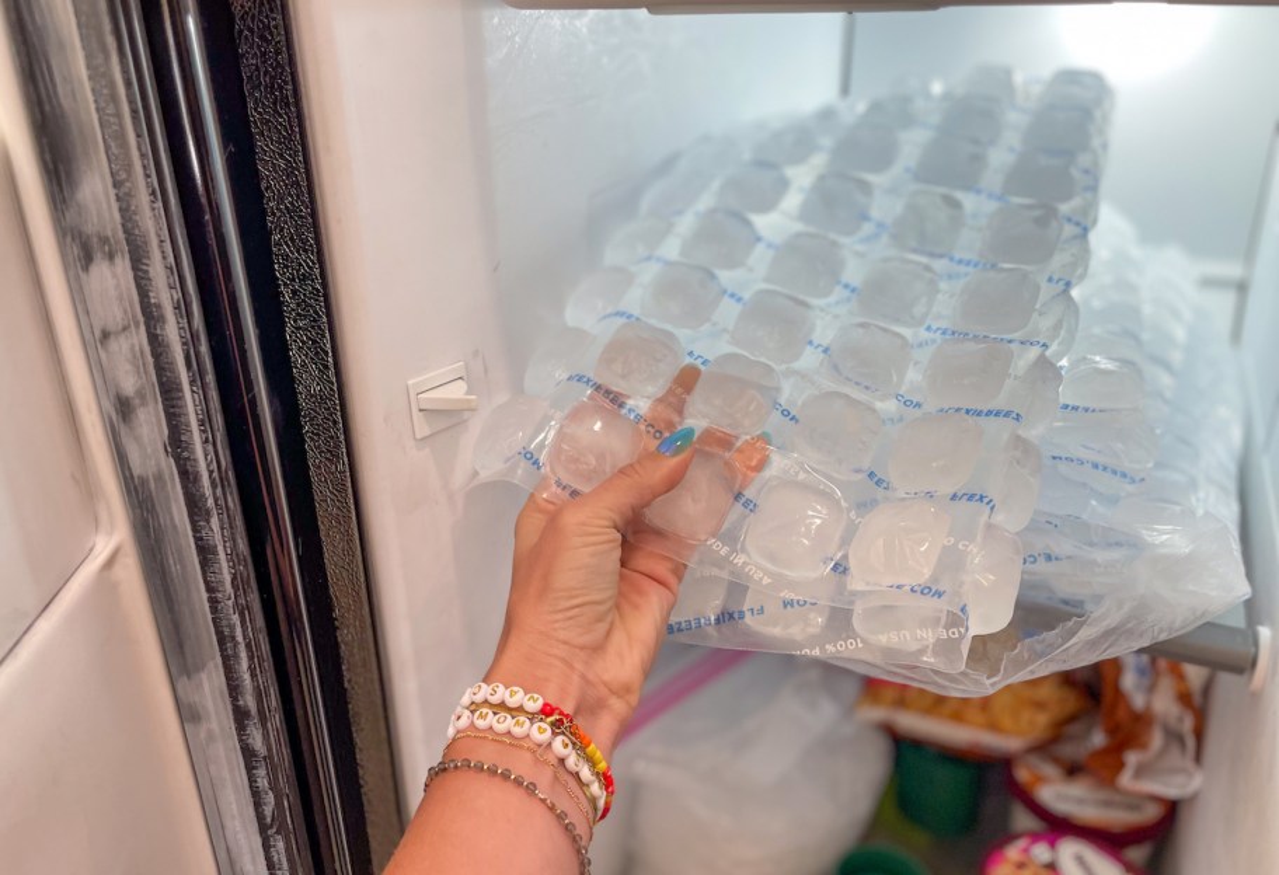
the ice cube at column 993, row 581 depth from viewpoint: 52.6 centimetres
measured depth of the snack bag at column 978, row 717: 78.8 centimetres
the beaded bracelet at column 554, row 722 z-depth: 52.0 centimetres
the green plastic container at column 937, row 790 z-depth: 82.0 centimetres
distance from camera to the letter bead bracelet at column 540, row 734: 51.4 centimetres
